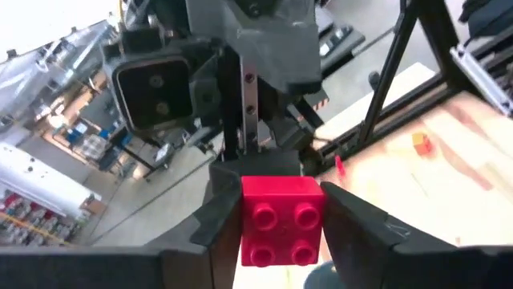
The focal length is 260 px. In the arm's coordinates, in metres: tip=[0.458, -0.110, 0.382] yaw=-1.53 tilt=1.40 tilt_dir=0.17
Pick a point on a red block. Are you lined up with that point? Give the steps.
Red block: pixel (280, 221)
Spot straight below the gripper: (282, 192)
Error right in the picture ≈ -0.001 m
Error up in the picture ≈ -0.017 m
Picture right, in the arm's axes = (cos(yaw), sin(yaw)) = (cos(-1.53), sin(-1.53)) = (0.041, -0.999)
Picture up, in the arm's axes = (-sin(yaw), cos(yaw)) = (0.999, 0.041)
Move = error right * picture right + error up * picture up = -0.001 * (0.041, -0.999) + (-0.017) * (0.999, 0.041) = (-0.017, 0.000) m
New position = tip + move = (0.458, -0.110) + (-0.017, 0.000) = (0.441, -0.110) m
Length of the move = sqrt((-0.017)^2 + 0.000^2) = 0.017 m
Lined up (within 0.02 m)? 0.017 < 0.02, so yes
